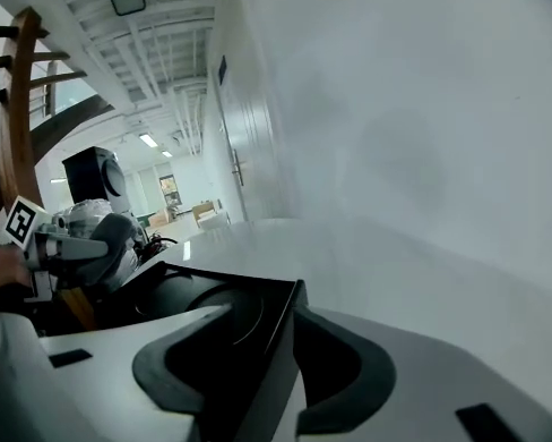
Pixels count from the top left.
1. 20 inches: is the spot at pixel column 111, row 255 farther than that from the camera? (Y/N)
N
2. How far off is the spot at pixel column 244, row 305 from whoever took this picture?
5.8 inches
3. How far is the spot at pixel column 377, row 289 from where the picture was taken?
9.1 inches
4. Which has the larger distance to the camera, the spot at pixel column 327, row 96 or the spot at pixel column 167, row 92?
the spot at pixel column 167, row 92
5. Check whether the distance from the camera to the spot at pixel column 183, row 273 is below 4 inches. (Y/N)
N
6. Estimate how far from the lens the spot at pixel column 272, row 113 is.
27.0 inches
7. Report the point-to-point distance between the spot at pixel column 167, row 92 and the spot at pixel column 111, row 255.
108.2 inches
